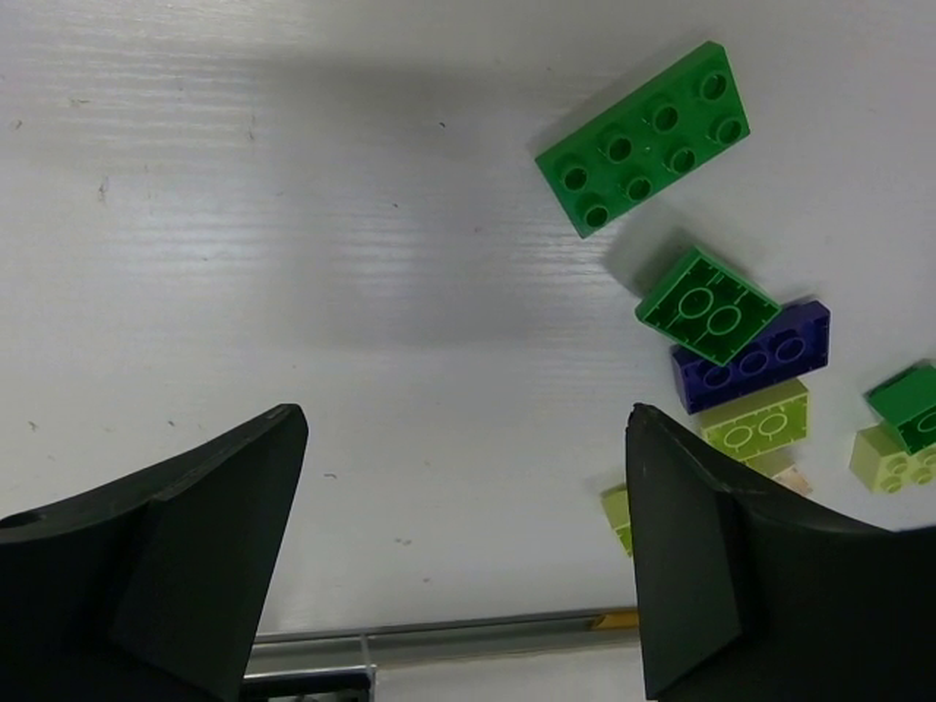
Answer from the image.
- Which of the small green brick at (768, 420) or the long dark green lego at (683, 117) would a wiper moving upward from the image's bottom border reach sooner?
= the small green brick
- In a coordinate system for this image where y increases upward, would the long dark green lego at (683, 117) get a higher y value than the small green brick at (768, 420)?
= yes
